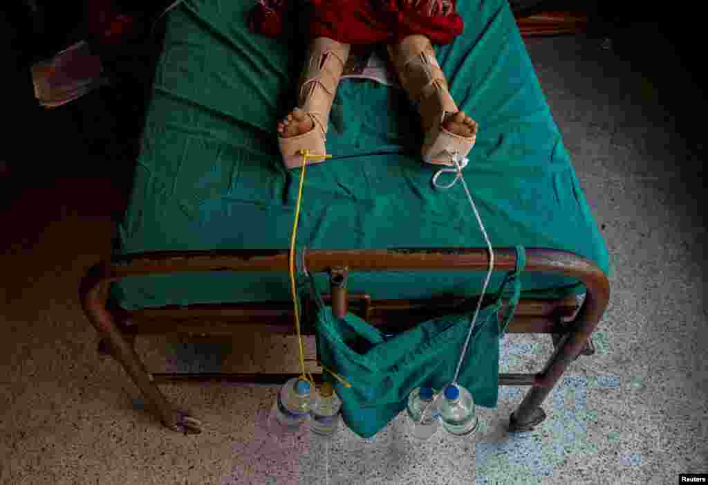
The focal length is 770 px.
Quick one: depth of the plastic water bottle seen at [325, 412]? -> 4.8 feet
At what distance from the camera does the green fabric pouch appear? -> 4.3 feet
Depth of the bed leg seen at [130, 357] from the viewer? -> 4.5 feet
